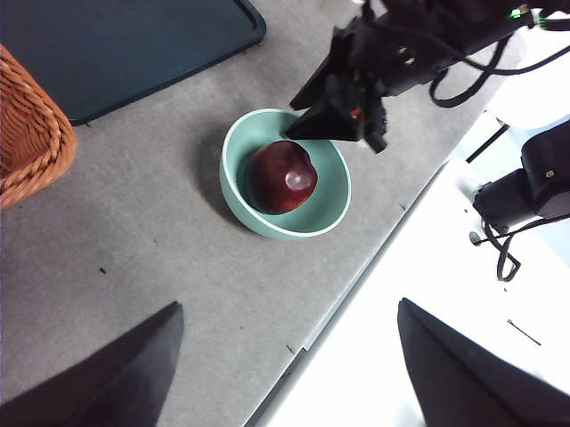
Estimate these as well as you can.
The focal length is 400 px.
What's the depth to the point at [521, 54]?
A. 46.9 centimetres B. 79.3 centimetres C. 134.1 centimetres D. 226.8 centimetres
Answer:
B
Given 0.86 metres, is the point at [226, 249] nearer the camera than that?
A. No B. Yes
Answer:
B
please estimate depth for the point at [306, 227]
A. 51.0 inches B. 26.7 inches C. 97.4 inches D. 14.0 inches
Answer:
D
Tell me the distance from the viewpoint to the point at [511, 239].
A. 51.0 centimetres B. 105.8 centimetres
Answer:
A
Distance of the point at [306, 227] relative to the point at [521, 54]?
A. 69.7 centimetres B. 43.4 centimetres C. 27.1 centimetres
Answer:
A
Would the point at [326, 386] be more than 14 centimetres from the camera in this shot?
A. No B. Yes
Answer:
B
